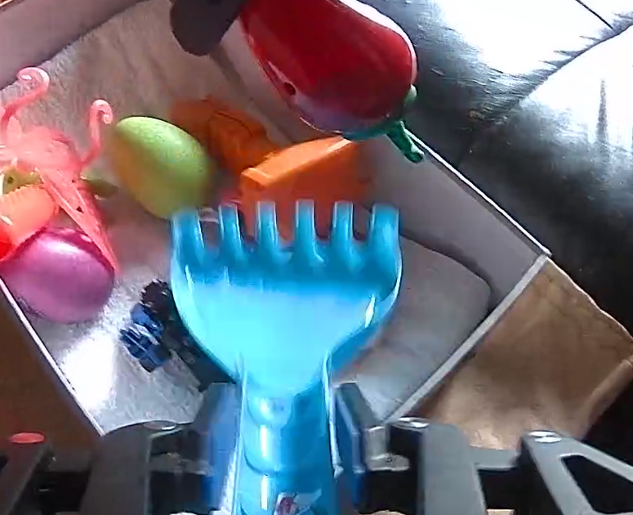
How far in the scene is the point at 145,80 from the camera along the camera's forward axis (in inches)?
15.12

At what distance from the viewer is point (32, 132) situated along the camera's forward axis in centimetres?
29.7

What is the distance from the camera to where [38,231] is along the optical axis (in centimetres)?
27.5

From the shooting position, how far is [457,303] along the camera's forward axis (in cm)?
31.0

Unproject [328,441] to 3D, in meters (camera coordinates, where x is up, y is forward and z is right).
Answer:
(-0.041, 0.133, 0.003)

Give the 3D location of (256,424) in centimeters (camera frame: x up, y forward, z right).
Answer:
(-3.9, 13.8, -1.4)

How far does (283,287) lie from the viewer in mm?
188

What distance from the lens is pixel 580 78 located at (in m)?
0.424

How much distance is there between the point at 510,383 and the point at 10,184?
303mm

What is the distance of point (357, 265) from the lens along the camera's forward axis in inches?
7.64

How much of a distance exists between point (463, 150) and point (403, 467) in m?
0.320

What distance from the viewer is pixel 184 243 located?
19.4 cm

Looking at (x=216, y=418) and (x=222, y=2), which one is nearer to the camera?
(x=216, y=418)

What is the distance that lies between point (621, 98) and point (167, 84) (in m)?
0.337

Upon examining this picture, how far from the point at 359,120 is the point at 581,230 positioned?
9.38 inches

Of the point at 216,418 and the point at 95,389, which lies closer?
the point at 216,418

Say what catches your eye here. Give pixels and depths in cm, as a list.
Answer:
- purple egg (60, 276): 28.0 cm
- small blue car (158, 325): 29.2 cm
- green egg (158, 166): 32.4 cm
- white box (472, 203): 28.9 cm
- pink butterfly (6, 145): 27.2 cm
- blue toy rake (288, 284): 18.8 cm

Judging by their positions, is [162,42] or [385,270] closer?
[385,270]
